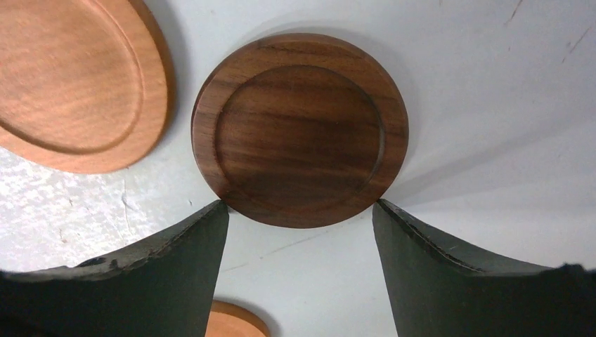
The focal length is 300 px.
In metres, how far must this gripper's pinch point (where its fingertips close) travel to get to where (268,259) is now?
0.044

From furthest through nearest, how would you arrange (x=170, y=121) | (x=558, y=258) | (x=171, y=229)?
(x=558, y=258)
(x=170, y=121)
(x=171, y=229)

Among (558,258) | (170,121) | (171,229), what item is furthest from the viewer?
(558,258)

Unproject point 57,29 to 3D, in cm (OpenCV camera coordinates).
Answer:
(-8.3, -4.8, 10.3)

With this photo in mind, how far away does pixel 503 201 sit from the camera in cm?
14.8

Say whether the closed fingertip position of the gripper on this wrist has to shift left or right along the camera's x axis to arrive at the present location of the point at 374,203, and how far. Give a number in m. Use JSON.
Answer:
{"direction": "right", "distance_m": 0.036}

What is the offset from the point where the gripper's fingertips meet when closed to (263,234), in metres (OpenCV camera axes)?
(-0.019, 0.018, 0.012)

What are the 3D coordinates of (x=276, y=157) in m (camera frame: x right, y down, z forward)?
(-0.010, -0.005, 0.128)

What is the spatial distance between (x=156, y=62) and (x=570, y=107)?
16.2cm

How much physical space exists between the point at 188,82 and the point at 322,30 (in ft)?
0.180

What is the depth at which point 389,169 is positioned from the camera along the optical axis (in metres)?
0.129

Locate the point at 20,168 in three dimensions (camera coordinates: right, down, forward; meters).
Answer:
(-0.131, -0.001, 0.140)

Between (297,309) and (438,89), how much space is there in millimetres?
157

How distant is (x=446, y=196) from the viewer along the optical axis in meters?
0.147

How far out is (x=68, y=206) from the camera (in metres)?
0.152

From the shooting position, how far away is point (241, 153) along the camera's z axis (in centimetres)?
12.7

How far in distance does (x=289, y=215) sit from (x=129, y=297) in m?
0.086

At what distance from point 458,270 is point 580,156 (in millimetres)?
115

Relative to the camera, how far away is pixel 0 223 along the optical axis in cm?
16.0

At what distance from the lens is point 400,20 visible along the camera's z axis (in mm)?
105

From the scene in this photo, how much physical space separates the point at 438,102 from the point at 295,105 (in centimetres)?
5.8

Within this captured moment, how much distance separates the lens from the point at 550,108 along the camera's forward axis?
122 millimetres

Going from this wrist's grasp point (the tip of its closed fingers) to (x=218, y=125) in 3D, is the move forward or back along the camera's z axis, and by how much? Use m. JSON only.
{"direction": "back", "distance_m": 0.029}

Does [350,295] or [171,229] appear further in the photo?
[350,295]

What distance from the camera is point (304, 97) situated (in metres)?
0.114

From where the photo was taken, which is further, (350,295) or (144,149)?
(350,295)

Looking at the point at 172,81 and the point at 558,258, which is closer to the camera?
the point at 172,81
